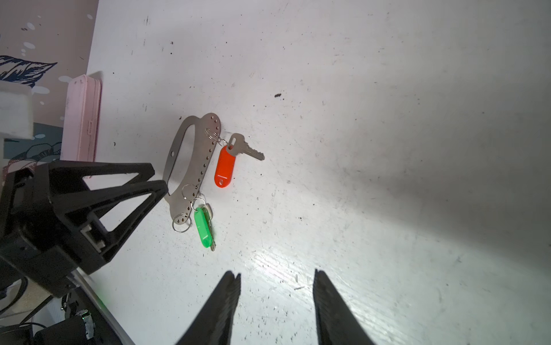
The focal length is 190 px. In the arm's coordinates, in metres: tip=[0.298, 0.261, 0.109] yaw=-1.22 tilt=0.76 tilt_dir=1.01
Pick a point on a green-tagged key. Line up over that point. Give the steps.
Green-tagged key: pixel (204, 227)
Going straight down, the gripper lands at: (325, 239)
Gap right in the image ≈ -0.148 m
Gap up in the image ≈ 0.000 m
Image right, in the arm's axes = (cos(yaw), sin(yaw)) = (cos(-1.22), sin(-1.22)) = (0.344, -0.939)
Image up, in the arm's axes = (-sin(yaw), cos(yaw)) = (0.939, 0.344)
Move = gap right × image right + gap up × image up = -0.148 × (0.344, -0.939) + 0.000 × (0.939, 0.344) = (-0.051, 0.139) m
Target = tip + move = (0.298, 0.261) + (-0.051, 0.139) = (0.247, 0.400) m
Length of the move = √((-0.051)² + 0.139²) = 0.148 m
Lined up before the move (within 0.02 m)? 0.148 ≥ 0.02, so no
